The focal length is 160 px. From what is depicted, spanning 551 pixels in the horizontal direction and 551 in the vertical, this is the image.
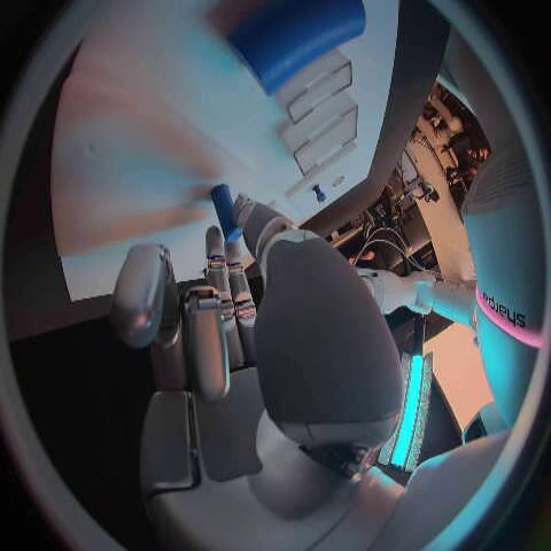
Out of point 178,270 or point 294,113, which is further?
point 178,270

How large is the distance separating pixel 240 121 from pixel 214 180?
49 mm

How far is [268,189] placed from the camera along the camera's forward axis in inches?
6.92

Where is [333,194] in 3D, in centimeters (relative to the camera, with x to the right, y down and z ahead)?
(12.1, -12.6, 27.7)

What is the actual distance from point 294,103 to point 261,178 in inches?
3.05

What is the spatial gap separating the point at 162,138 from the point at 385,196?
2.561ft

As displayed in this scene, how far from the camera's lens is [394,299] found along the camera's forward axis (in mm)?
394

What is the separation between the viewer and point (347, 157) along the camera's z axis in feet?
0.590

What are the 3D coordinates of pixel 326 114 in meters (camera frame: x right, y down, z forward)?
(0.043, -0.102, 0.094)

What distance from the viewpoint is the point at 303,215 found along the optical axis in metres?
0.299

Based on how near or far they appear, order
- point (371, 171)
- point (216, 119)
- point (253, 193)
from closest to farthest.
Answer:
point (216, 119) < point (253, 193) < point (371, 171)

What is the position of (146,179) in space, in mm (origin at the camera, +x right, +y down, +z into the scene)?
(-89, -53, 80)

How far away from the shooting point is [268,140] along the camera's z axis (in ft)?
0.372

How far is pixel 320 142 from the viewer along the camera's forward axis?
4.71 inches

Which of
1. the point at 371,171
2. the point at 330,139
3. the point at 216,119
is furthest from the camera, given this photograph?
the point at 371,171

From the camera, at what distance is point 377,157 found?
222 millimetres

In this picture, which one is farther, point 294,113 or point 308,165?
point 308,165

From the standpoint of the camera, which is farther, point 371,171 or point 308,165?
point 371,171

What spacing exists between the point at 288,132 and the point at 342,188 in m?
0.213

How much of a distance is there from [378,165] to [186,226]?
37.0 centimetres

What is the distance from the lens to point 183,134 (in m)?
0.074

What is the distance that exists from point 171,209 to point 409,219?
169.7cm

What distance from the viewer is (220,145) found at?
9.6 centimetres
